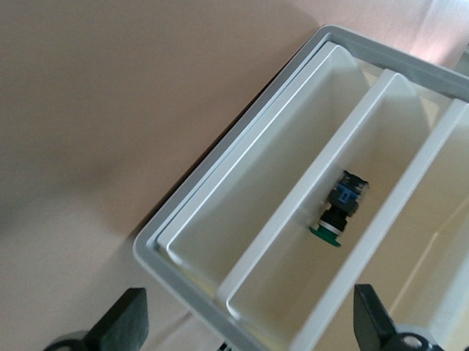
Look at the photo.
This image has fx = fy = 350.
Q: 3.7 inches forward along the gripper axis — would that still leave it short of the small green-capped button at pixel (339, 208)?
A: Yep.
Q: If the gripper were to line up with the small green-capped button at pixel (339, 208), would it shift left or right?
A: Right.
